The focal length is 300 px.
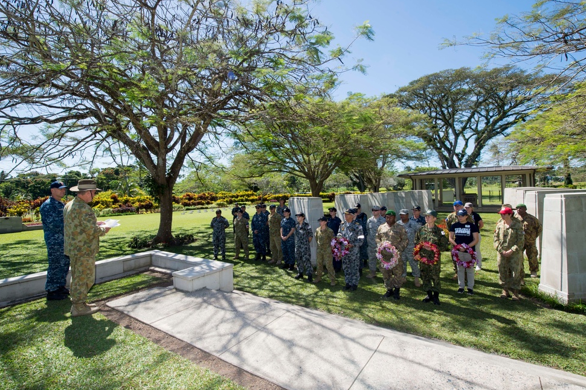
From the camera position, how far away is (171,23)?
8272 mm

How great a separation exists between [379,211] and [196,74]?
6.46 metres

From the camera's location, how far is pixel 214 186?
49.7 ft

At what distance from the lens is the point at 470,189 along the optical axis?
50582mm

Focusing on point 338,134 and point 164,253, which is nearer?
point 164,253

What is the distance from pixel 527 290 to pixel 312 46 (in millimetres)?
7956

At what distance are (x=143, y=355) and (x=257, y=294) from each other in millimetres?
2690

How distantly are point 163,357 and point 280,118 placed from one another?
21.8ft

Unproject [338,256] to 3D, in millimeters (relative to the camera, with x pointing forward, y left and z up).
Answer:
(6153, -947, -1269)

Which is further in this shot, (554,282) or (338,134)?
(338,134)

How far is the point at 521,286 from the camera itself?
18.6 ft

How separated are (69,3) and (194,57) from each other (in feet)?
9.01

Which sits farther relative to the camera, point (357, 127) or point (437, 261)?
point (357, 127)

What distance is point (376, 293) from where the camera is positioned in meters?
5.96

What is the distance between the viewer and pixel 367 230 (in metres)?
7.56

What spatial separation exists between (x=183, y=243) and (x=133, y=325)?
25.2 ft

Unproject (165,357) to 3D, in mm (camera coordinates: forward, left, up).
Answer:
(3525, 1505, -1918)

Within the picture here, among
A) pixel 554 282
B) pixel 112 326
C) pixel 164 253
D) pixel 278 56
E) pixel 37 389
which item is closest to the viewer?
pixel 37 389

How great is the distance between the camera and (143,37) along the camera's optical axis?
8.00 metres

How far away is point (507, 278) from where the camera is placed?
541 centimetres

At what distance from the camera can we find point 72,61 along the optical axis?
6593 mm

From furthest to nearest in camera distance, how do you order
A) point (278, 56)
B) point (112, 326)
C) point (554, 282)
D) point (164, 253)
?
point (278, 56) → point (164, 253) → point (554, 282) → point (112, 326)

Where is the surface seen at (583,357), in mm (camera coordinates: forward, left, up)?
(3476, -3423, -1914)
